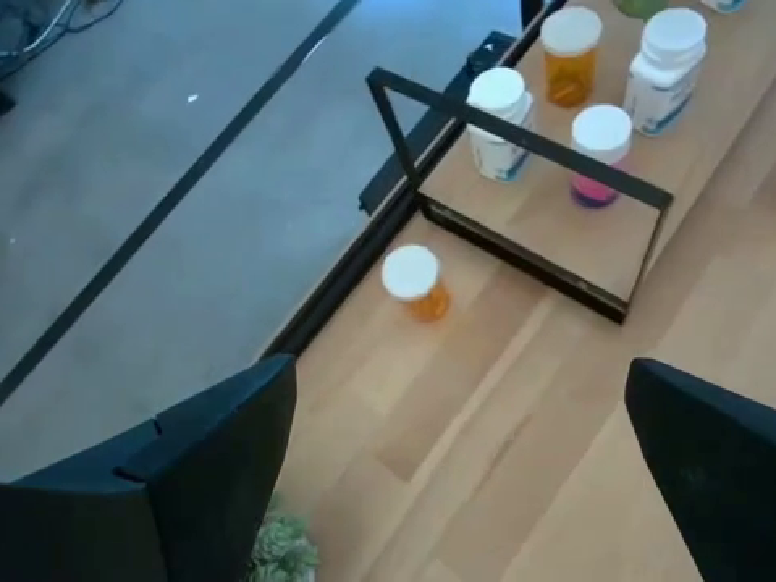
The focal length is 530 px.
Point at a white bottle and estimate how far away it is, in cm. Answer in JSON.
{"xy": [666, 62], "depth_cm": 36.0}
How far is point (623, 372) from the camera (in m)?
0.400
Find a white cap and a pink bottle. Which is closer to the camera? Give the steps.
White cap: pixel (413, 264), depth ~ 40.6 cm
Pink bottle: pixel (602, 126), depth ~ 34.5 cm
Comparison: 34.5 < 40.6
Answer: pink bottle
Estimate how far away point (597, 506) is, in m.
0.369
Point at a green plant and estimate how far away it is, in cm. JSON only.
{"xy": [283, 550], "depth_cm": 31.3}
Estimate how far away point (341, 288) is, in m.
0.476
